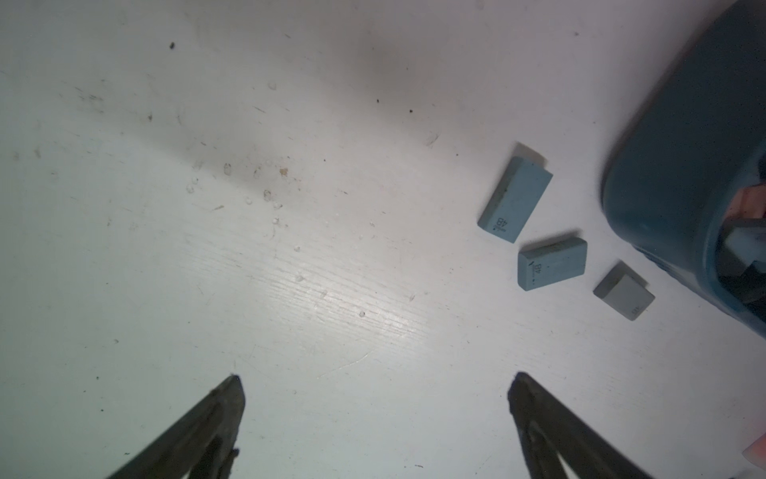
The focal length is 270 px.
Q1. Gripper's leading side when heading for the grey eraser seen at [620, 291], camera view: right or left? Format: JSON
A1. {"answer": "right"}

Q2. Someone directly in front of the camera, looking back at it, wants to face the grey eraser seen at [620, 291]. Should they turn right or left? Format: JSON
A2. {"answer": "left"}

